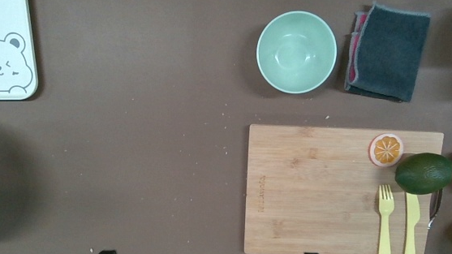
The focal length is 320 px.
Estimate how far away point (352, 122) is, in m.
0.53
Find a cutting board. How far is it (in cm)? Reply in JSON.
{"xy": [314, 180], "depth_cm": 54.1}
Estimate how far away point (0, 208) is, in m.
0.58
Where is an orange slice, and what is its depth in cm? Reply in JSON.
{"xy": [386, 148], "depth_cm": 52.4}
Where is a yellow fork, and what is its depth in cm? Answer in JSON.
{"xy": [386, 201], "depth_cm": 53.4}
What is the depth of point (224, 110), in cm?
53.7
